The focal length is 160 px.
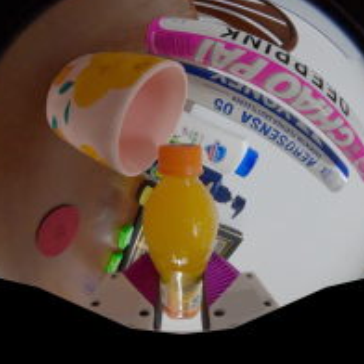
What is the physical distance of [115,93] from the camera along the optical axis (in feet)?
0.22

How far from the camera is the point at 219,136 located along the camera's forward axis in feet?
0.82

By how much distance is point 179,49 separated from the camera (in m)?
0.14

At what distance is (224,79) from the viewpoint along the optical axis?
0.21 metres

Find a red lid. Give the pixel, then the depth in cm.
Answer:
(58, 229), 17.1 cm

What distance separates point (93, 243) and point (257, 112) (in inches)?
15.72

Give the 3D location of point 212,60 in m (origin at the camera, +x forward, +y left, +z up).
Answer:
(0.144, -0.035, 0.140)

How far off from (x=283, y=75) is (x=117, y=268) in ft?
2.51

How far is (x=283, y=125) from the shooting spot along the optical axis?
198 millimetres

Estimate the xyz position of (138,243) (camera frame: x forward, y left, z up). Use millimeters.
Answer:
(544, 159, -224)

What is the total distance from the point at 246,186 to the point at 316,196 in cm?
31.0

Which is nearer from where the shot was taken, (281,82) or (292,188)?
(281,82)

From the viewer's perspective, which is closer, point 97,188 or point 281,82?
point 281,82

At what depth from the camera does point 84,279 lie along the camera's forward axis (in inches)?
11.70

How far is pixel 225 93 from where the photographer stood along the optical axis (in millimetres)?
210

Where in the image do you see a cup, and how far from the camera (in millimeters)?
(114, 106), 68 millimeters

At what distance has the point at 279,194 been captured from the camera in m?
0.49

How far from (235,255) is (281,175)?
35.9 cm

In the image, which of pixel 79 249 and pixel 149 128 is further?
pixel 79 249
